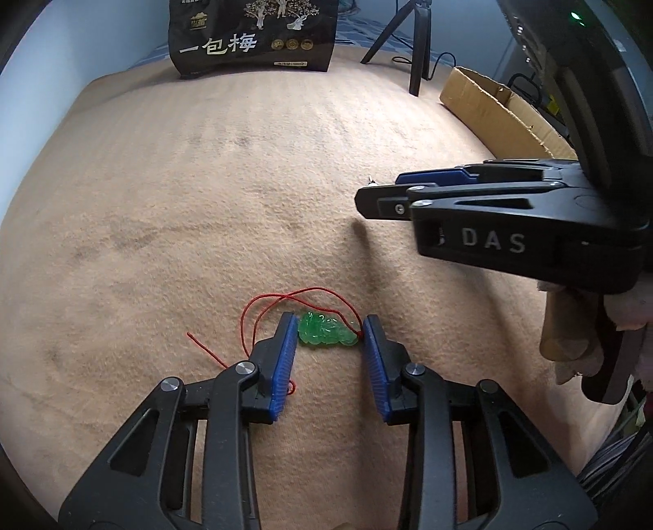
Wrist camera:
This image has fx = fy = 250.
1. Find the distance between the tan blanket at (204, 204) and the camera.
148 mm.
2. how far away is the spot at pixel (334, 325) from the camera in this shot
123 mm.
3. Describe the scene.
A black gripper with blue-tipped jaws is positioned around a green carved pendant on a red cord, lying on a tan fabric surface. Another black gripper marked "DAS" reaches in from the right, with a gloved hand near it. A black package with Chinese characters and an open cardboard box sit toward the back.
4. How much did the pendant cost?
Can't tell from the photo.
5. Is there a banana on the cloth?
No, there is no banana on the cloth.
6. Estimate the distance from the camera to the green carved pendant at (325, 335).
120 mm.
7. How far is the tan blanket at (204, 204) away from the green carved pendant at (325, 335)?
111 mm.
